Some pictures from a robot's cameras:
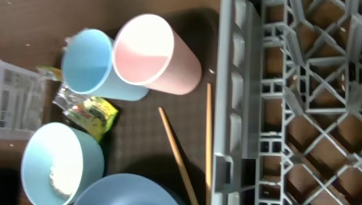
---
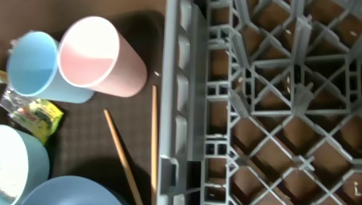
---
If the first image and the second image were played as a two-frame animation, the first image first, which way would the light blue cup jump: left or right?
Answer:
Left.
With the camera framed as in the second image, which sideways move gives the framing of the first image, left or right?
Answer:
Left.
